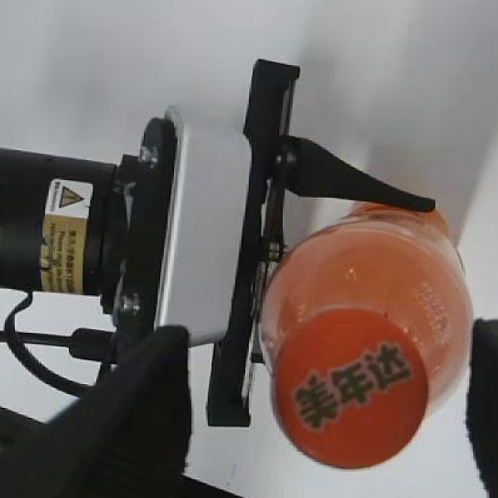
how far the cap @ [350, 409] from gripper fingers
A. 2.2 cm B. 1.1 cm C. 9.5 cm D. 4.6 cm
B
